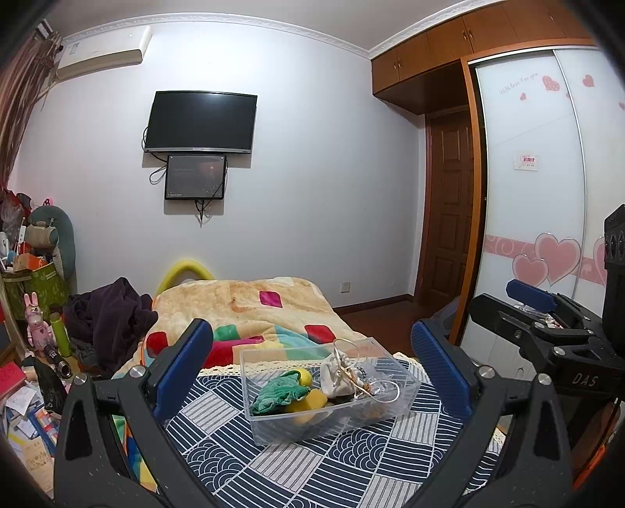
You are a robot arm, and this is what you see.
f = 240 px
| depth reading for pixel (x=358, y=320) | 1.99 meters. |
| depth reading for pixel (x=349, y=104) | 1.75 meters. |
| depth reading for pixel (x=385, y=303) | 2.32 meters. |
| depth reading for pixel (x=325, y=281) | 1.97 meters. |
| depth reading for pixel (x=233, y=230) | 1.56 meters. |
